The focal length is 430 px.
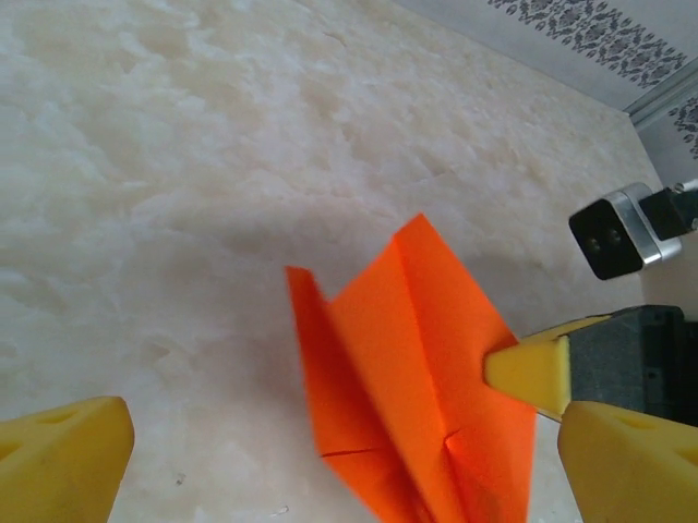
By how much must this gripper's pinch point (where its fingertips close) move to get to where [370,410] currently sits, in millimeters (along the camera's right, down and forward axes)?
(12, 32, 101)

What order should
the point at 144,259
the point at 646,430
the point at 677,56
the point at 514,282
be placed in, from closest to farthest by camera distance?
the point at 646,430 → the point at 144,259 → the point at 514,282 → the point at 677,56

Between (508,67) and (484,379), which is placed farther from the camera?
(508,67)

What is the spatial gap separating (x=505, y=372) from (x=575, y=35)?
648 millimetres

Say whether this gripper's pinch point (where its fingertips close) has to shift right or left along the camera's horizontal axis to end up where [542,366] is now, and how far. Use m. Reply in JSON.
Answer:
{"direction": "right", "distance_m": 0.086}

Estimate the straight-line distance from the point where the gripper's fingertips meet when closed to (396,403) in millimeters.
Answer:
109

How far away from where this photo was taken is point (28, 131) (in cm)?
25.1

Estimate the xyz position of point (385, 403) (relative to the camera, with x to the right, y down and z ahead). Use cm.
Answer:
(2.0, 6.2, 19.3)

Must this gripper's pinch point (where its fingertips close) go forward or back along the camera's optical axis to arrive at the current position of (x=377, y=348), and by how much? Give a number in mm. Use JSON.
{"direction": "forward", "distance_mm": 105}

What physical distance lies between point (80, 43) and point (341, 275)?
243 millimetres

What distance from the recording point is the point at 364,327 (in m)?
0.20

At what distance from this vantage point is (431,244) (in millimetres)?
215

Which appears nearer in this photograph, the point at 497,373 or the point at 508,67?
the point at 497,373

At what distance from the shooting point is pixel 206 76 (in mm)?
333

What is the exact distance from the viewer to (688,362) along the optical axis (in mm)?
184

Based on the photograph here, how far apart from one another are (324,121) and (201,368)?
0.23 m

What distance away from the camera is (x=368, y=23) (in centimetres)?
47.4

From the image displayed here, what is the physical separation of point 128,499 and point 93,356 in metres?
0.07

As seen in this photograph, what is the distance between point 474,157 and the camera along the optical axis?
46.2cm

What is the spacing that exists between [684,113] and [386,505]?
865 millimetres

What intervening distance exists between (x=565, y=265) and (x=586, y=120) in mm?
326

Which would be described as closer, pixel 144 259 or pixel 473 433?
pixel 473 433

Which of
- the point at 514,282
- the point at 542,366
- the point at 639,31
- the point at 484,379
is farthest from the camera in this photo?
the point at 639,31

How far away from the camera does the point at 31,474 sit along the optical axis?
66 millimetres

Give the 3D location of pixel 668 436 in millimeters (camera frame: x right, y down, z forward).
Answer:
(57, 30, 74)

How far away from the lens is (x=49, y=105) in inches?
10.38

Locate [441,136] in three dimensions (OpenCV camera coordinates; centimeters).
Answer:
(10.4, -13.5, 44.8)
